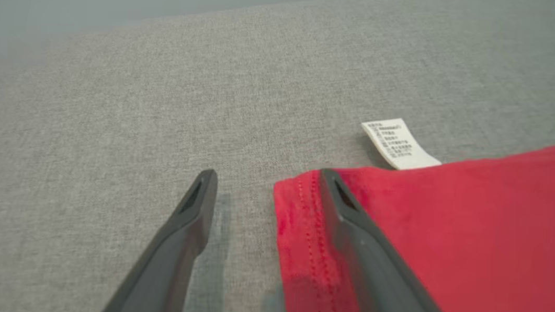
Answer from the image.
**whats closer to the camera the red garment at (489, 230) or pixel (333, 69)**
the red garment at (489, 230)

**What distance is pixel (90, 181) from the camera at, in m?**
0.130 m

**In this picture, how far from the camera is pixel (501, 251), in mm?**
97 mm

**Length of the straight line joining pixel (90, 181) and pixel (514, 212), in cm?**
20.0 cm

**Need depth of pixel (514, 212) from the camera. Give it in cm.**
10.7 cm

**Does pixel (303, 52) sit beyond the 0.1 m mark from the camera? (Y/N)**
Y

